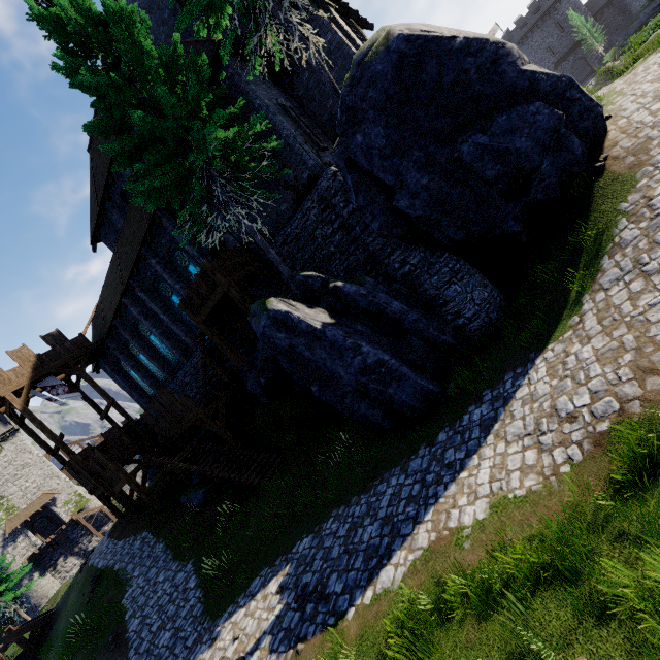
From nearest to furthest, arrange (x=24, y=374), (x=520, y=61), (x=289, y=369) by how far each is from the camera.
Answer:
1. (x=520, y=61)
2. (x=289, y=369)
3. (x=24, y=374)

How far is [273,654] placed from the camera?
23.1 feet

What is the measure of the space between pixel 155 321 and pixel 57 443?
9614mm

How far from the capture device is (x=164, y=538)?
16.6m

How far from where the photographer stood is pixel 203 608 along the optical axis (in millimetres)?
10766

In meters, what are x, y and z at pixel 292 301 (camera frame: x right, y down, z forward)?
(-1.27, -0.95, 11.10)

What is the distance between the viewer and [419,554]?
20.6 ft

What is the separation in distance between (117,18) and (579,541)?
16.4 metres

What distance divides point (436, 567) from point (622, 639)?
9.00ft

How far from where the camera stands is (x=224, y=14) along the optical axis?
34.0 ft

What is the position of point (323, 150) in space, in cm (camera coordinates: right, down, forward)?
(-28, -755, 1384)

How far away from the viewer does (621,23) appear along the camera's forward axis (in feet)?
193

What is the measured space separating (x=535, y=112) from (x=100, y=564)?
28831 millimetres

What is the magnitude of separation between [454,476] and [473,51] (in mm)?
10631

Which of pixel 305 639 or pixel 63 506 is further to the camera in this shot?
pixel 63 506

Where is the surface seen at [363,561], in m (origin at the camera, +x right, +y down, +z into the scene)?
(0.73, 5.07, 7.23)

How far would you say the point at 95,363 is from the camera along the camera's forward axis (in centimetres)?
2778

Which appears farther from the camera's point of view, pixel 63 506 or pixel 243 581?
pixel 63 506

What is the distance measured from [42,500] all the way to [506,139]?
60880 millimetres

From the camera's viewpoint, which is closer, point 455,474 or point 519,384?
point 455,474

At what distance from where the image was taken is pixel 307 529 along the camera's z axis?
10.0 m

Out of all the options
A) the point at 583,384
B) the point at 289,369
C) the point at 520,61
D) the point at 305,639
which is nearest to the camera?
the point at 583,384

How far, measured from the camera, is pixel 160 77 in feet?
32.2
